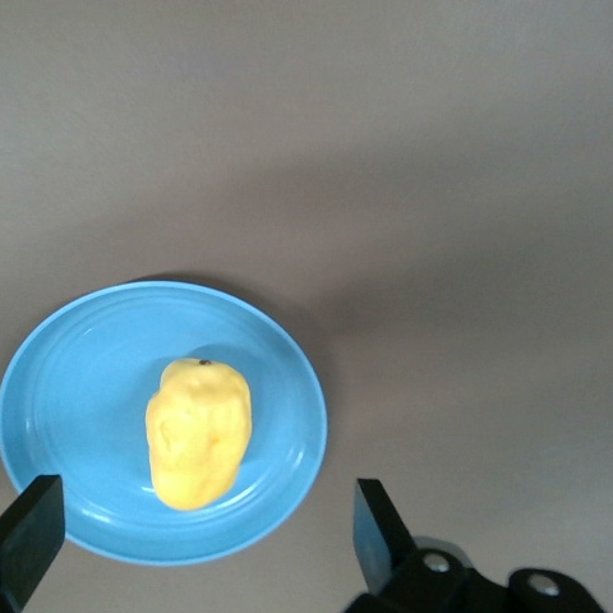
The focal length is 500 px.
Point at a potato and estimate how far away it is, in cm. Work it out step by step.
Location: (201, 432)
Opposite edges: (199, 359), (199, 508)
Span in pixels = 508 - 359 = 149 px
Actual span ≈ 8.5 cm
Distance = focal length · actual span / span in pixels = 500 · 8.5 / 149 = 28.5 cm
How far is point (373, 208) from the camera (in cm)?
28.5
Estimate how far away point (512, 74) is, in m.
0.27
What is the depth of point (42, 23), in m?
0.25
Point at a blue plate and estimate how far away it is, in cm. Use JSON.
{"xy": [52, 383], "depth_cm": 30.1}
